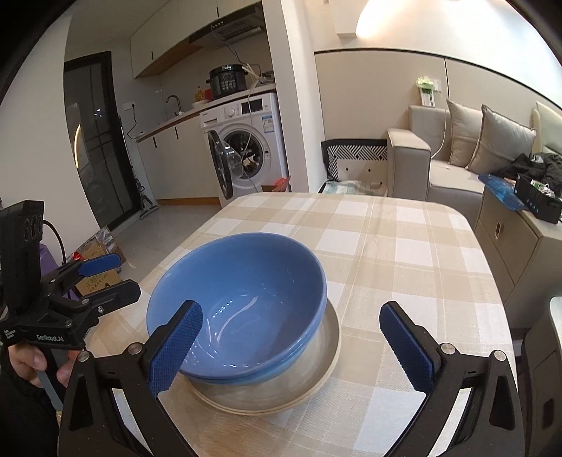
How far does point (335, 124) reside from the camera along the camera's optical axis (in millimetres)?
1527

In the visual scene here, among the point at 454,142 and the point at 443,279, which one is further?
the point at 454,142

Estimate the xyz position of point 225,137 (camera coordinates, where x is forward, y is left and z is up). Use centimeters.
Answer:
(131.1, 45.6, 72.7)

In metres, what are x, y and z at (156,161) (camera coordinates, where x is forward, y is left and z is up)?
(1.826, 1.422, 0.858)

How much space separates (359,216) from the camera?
485mm

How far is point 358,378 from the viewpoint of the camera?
197 mm

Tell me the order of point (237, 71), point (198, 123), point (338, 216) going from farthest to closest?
point (198, 123)
point (237, 71)
point (338, 216)

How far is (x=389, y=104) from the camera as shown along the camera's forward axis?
1.245m

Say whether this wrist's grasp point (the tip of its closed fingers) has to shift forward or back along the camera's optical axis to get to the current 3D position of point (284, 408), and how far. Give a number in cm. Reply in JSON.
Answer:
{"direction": "forward", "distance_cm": 2.1}

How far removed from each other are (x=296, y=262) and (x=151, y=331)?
15.3 cm

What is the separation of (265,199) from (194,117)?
52.60 inches

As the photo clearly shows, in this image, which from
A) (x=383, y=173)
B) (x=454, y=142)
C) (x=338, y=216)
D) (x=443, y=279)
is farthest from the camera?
(x=383, y=173)

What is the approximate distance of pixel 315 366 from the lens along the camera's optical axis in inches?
7.87

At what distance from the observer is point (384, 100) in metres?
1.242

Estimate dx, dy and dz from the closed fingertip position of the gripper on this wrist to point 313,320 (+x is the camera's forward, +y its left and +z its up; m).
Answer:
(0.009, -0.014, -0.016)

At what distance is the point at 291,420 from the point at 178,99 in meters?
2.794

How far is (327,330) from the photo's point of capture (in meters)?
0.230

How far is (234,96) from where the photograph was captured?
1.161 metres

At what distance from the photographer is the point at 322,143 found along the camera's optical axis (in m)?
1.540

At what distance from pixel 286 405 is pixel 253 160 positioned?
4.639 ft

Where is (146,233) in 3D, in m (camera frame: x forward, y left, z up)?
(1.663, 1.337, 0.090)

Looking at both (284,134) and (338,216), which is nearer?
(338,216)

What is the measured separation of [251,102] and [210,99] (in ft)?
2.674

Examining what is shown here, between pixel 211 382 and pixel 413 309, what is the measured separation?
0.268 m

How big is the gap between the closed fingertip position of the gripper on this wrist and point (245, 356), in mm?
122

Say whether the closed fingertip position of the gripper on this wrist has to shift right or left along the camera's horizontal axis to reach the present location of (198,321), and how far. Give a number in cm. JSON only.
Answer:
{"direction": "left", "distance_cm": 5.1}

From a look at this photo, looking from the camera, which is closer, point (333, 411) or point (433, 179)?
point (333, 411)
